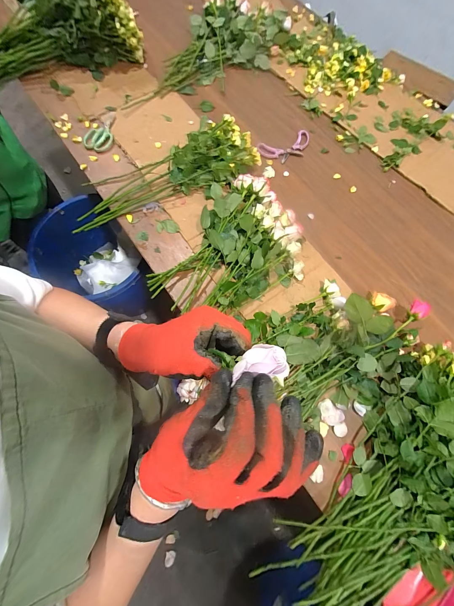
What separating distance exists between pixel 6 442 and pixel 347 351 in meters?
0.604

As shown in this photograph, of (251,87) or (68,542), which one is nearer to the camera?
(68,542)

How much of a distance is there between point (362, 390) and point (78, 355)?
62.6cm

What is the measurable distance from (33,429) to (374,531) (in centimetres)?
64.1

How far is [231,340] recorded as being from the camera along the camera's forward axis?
0.807 feet

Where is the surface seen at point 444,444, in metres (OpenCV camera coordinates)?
(0.456, 0.297, 0.516)

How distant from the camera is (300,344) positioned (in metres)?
0.606

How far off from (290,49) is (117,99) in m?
0.708

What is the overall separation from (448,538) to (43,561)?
2.412 ft

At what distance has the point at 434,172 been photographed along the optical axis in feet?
2.687

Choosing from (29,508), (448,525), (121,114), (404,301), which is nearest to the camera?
(29,508)

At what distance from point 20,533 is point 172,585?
139.8 centimetres

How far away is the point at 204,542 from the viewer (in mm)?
1122

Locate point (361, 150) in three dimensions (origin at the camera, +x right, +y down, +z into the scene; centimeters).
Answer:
(47.2, -53.6, 86.5)

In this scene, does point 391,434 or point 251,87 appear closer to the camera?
point 391,434

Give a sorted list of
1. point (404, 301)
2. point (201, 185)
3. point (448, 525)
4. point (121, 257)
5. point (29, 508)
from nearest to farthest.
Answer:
point (29, 508) < point (448, 525) < point (404, 301) < point (201, 185) < point (121, 257)

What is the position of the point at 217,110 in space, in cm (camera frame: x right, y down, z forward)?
(-3.4, -71.6, 91.6)

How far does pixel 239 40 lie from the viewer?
971 mm

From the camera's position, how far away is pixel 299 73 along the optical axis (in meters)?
0.949

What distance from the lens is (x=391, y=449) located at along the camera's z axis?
1.787 ft

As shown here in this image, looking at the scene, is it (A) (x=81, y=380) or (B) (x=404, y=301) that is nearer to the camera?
(A) (x=81, y=380)

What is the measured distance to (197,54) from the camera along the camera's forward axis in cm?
93.1

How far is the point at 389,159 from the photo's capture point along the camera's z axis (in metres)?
0.834
